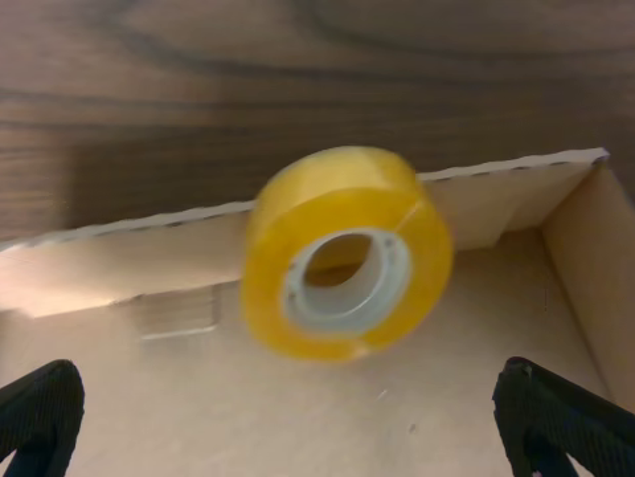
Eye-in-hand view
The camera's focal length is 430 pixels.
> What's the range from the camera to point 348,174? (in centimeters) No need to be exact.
~9 centimeters
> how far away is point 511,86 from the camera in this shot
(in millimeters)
~196 millimeters
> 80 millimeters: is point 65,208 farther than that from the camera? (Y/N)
Y
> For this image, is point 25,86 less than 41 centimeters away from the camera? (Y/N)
Y
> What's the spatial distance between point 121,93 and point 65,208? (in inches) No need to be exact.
~2 inches
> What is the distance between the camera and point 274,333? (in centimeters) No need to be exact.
~11 centimeters
